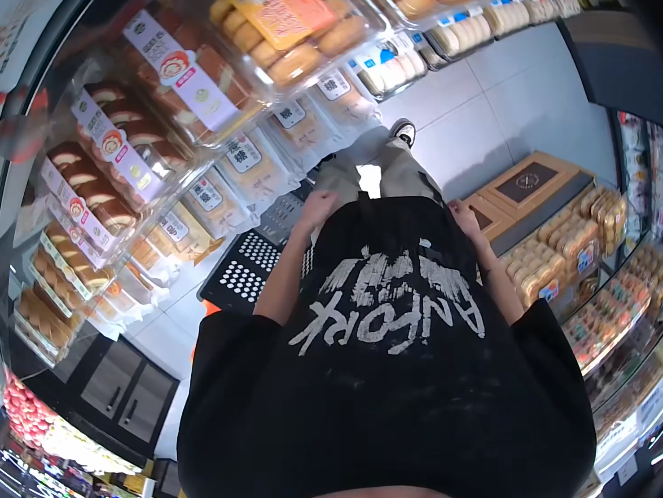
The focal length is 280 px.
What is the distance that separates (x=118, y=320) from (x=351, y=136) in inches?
35.27

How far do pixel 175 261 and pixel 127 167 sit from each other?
526mm

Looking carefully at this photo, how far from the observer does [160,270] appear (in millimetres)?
696

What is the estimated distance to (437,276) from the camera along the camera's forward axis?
318 mm

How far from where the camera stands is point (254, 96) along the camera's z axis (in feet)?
0.786

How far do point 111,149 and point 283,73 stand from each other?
0.211 metres

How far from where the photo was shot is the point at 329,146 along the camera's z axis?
584 mm

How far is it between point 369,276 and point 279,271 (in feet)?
0.637

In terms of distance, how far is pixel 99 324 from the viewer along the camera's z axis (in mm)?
668

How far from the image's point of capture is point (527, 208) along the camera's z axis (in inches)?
35.85

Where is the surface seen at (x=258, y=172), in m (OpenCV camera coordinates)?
(-0.139, -0.150, 0.511)

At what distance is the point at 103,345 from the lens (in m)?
1.306

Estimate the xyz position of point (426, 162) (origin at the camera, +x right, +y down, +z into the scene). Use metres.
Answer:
(0.455, -0.407, 1.214)

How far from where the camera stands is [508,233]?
924 millimetres

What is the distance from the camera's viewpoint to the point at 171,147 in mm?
274

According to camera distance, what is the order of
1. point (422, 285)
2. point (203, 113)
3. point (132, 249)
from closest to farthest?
point (203, 113) < point (422, 285) < point (132, 249)

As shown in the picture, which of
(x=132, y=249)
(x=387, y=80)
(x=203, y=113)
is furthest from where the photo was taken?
(x=132, y=249)

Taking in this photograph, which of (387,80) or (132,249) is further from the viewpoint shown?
(132,249)

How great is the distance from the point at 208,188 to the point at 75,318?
535 millimetres

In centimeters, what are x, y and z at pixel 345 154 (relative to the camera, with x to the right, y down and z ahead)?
(7.1, -42.1, 118.6)

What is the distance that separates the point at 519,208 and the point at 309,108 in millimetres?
932
